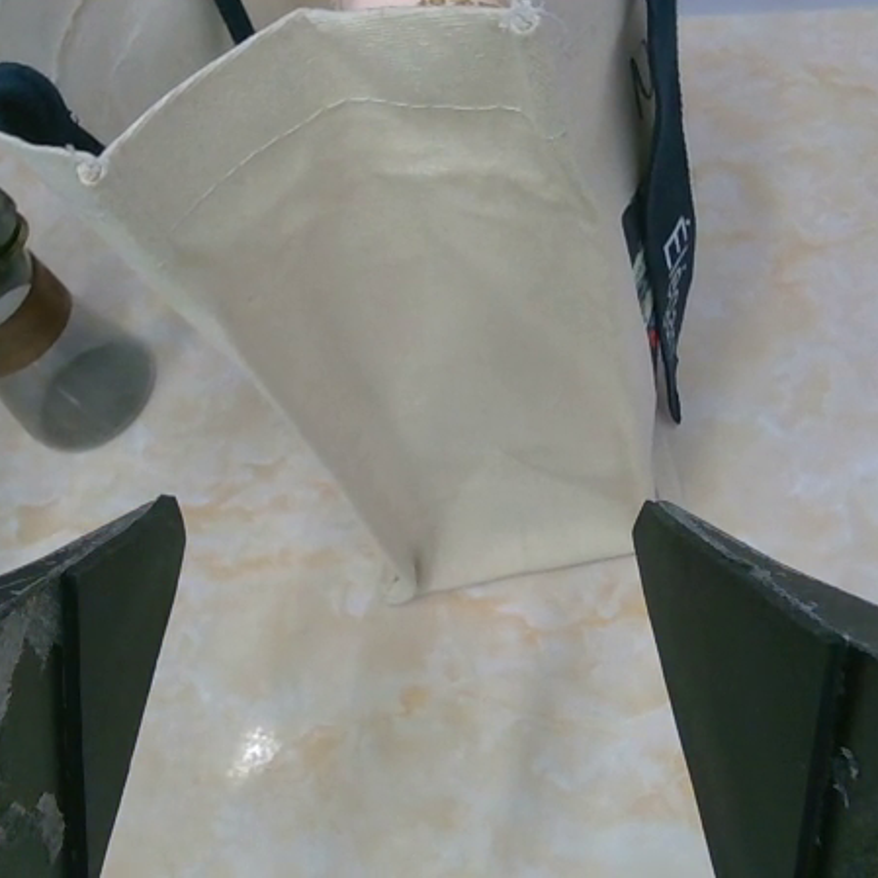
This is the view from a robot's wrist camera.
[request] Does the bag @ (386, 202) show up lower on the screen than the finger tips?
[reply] No.
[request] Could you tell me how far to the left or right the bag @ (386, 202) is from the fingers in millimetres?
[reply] 9 mm left.
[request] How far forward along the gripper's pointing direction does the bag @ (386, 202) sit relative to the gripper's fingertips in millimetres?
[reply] About 117 mm along the axis.
